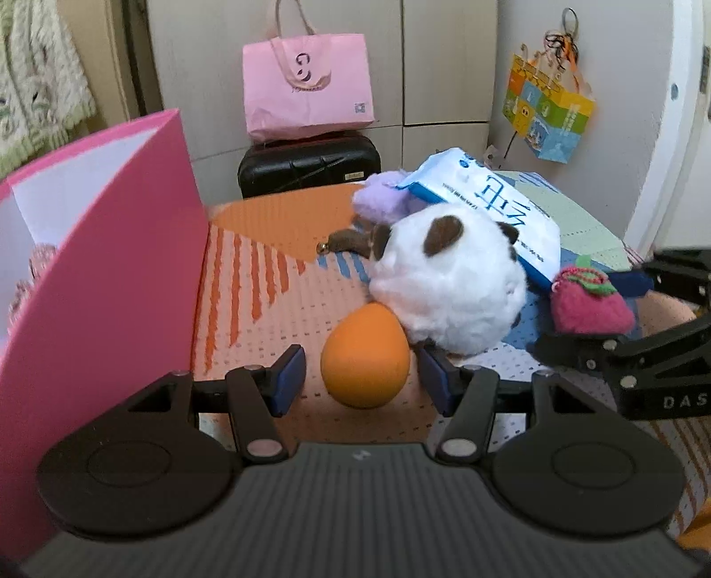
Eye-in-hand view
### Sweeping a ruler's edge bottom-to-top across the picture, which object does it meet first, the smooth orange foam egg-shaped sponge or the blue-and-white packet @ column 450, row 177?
The smooth orange foam egg-shaped sponge.

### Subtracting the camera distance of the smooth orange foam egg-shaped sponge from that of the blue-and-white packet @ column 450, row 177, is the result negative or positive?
Positive.

